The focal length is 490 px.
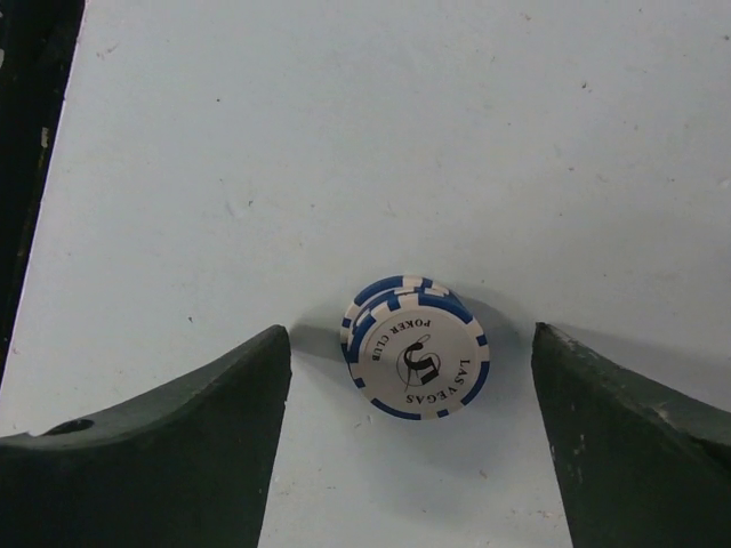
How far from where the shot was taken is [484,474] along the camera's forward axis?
0.166 metres

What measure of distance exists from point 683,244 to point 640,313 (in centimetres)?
2.3

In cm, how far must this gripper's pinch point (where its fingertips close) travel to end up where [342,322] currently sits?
2.1

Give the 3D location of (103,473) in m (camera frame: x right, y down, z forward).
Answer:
(-0.031, 0.024, 0.061)

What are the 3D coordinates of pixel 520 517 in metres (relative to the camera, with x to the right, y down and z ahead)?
(0.056, 0.088, 0.171)

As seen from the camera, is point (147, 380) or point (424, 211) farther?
point (147, 380)

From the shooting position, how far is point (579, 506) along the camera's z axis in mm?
102

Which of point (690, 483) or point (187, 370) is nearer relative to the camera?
point (690, 483)

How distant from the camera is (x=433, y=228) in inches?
5.48

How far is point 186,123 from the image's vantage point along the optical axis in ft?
0.448

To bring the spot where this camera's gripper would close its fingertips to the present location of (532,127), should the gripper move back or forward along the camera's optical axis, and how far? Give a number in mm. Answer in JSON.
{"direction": "back", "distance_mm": 22}

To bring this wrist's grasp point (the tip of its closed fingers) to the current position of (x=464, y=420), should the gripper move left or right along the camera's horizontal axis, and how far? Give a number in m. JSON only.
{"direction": "right", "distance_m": 0.019}

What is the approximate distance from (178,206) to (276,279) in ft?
0.112

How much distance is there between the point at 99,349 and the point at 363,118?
0.365 ft

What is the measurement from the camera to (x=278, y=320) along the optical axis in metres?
0.154

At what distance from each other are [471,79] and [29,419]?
0.180 meters

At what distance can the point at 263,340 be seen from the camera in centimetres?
12.6

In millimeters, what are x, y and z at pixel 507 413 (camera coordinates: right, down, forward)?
(47, 46, 157)

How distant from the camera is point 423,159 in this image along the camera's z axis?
133 mm

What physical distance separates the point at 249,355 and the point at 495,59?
0.094 meters

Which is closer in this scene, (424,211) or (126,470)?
(126,470)

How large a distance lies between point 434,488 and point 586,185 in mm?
113

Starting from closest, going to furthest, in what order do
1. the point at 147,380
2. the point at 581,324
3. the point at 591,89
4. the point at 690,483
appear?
the point at 690,483, the point at 591,89, the point at 581,324, the point at 147,380

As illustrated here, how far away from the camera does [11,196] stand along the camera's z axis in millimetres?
152

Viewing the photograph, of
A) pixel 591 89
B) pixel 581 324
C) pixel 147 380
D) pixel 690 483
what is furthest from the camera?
pixel 147 380

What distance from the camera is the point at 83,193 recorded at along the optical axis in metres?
0.146

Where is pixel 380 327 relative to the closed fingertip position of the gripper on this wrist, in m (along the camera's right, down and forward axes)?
(-0.009, -0.003, -0.012)
